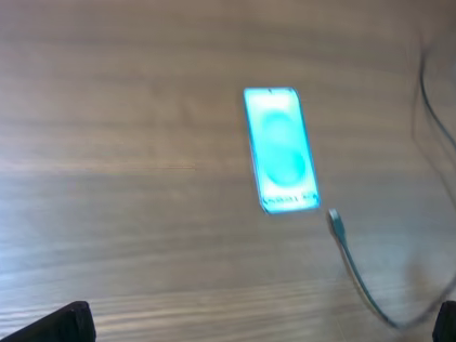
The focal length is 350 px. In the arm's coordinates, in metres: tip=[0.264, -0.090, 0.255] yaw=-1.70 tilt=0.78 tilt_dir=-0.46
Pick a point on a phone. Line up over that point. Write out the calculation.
Phone: at (282, 156)
Where the gripper would land: (179, 301)
Error right in the image: about 0.102 m
Error up in the image: about 0.161 m
Image right, in the arm's axes = (cos(yaw), sin(yaw)) = (cos(-1.70), sin(-1.70)) = (-0.129, -0.992)
Image up, in the arm's axes = (-sin(yaw), cos(yaw)) = (0.992, -0.129)
Move = error right * image right + error up * image up = 0.102 * (-0.129, -0.992) + 0.161 * (0.992, -0.129) = (0.147, -0.122) m
Goal = tip + move = (0.264, -0.090) + (0.147, -0.122) = (0.411, -0.212) m
Length of the move = sqrt(0.147^2 + (-0.122)^2) = 0.191 m
Lined up before moving (within 0.02 m)? 0.191 >= 0.02, so no
